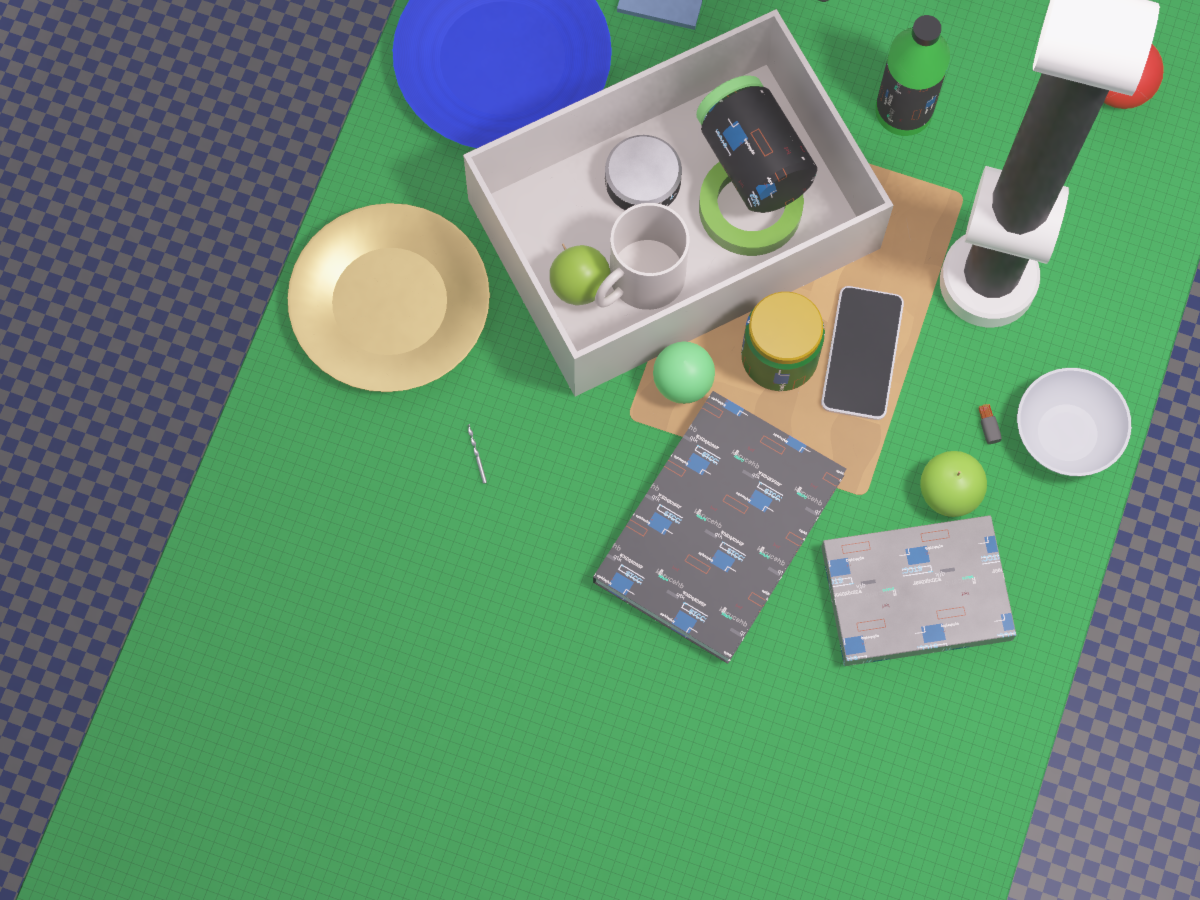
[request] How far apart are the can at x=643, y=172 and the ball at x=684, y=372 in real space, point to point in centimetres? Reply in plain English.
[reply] In the real scene, the can at x=643, y=172 and the ball at x=684, y=372 are separated by 25 centimeters, point to point.
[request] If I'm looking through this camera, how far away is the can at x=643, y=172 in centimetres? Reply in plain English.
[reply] From the lens, the can at x=643, y=172 is about 273 centimeters away.
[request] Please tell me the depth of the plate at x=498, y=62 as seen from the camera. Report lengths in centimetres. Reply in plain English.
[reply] The distance from the camera to the plate at x=498, y=62 is 280 centimeters.
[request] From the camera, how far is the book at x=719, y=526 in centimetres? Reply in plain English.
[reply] In this image, the depth of the book at x=719, y=526 is roughly 262 centimeters.
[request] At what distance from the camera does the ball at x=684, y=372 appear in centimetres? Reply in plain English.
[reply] The ball at x=684, y=372 appears at a camera distance of 263 centimeters.
